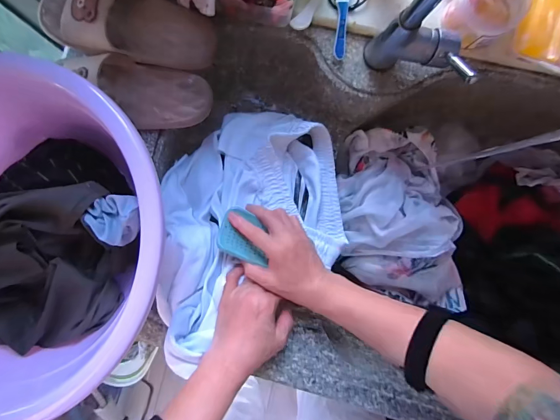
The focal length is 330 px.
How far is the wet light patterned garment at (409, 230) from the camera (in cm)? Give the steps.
Opposite edges: (417, 128), (417, 305)
Real size ≈ 30.3 cm
Size in the image = 305 − 128 = 177 px
Depth = focal length × real size / size in the image = 330 × 30.3 / 177 = 56.5 cm
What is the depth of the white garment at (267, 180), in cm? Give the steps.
Opposite edges: (322, 125), (179, 375)
Real size ≈ 43.3 cm
Size in the image = √((322 − 179)² + (375 − 125)²) = 288 px
Depth = focal length × real size / size in the image = 330 × 43.3 / 288 = 49.6 cm
